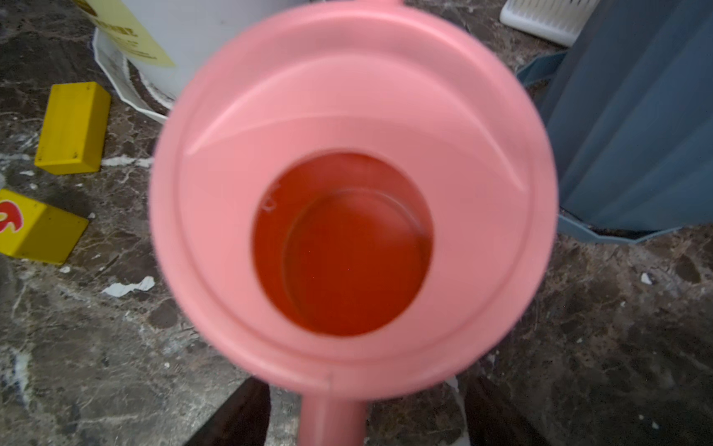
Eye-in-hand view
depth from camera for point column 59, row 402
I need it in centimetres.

Around 15.6cm.

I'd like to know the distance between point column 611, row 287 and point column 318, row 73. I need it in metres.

Around 0.213m.

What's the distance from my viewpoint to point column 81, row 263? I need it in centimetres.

Around 17.7cm.

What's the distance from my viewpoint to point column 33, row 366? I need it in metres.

Around 0.161m.

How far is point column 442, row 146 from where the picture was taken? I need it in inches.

Around 2.5in.

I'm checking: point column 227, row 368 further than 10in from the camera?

Nope.

